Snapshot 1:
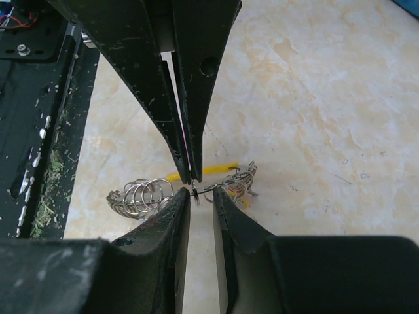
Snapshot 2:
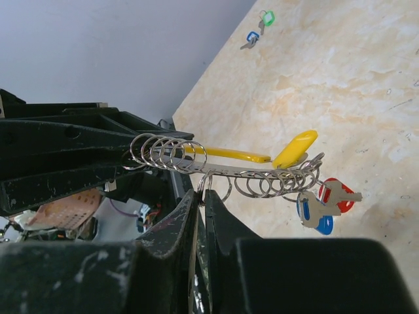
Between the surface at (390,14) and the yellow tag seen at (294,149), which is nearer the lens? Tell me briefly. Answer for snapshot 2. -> The yellow tag seen at (294,149) is closest.
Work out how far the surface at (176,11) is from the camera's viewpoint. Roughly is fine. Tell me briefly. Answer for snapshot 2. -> That's 25 in.
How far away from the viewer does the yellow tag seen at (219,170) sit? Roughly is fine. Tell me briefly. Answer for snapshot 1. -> 11 in from the camera.
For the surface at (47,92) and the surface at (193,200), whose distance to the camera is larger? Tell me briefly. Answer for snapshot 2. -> The surface at (47,92) is further away.
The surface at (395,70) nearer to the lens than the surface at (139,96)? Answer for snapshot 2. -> Yes
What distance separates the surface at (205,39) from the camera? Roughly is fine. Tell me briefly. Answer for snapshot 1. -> Around 3 in.
